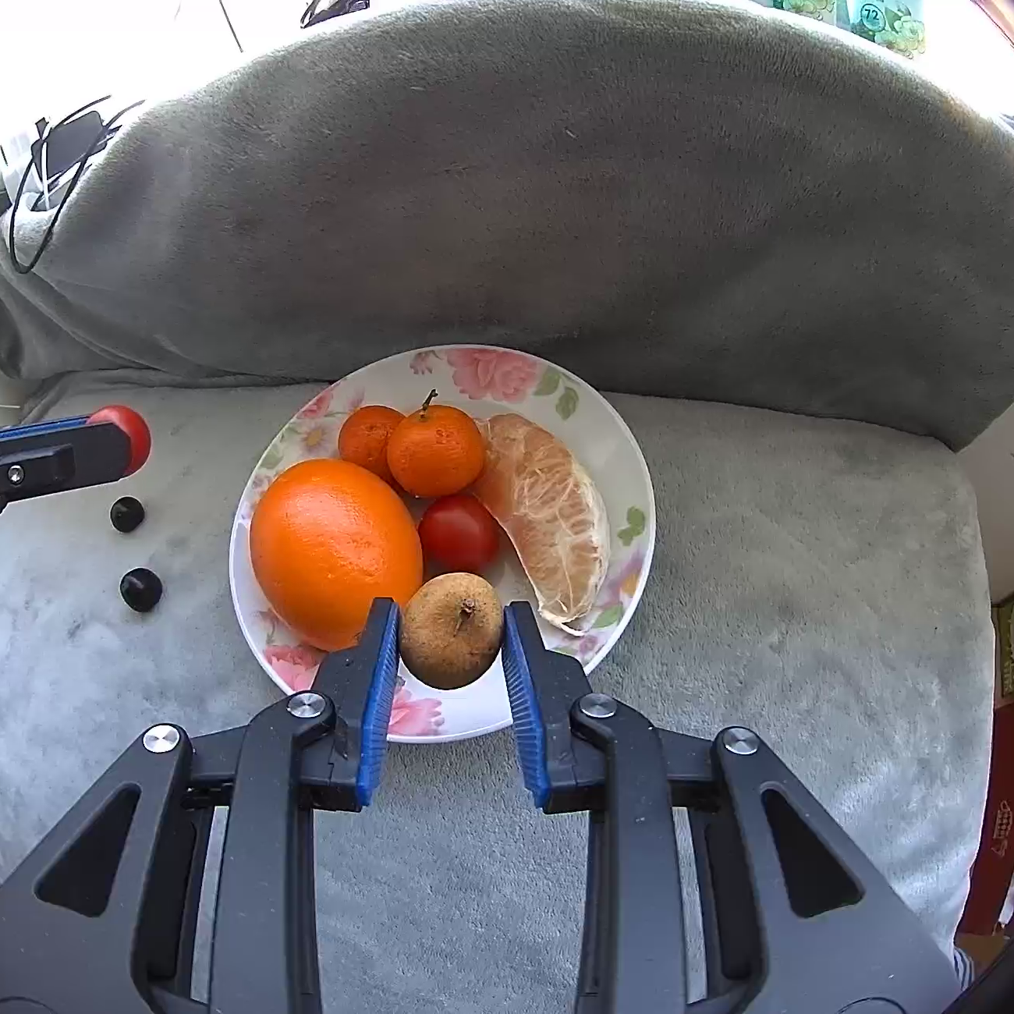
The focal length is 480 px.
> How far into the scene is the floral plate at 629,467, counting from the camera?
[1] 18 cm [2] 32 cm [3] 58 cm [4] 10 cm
1
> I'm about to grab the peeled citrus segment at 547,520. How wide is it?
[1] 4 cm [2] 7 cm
1
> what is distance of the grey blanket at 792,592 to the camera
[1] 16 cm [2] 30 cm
1
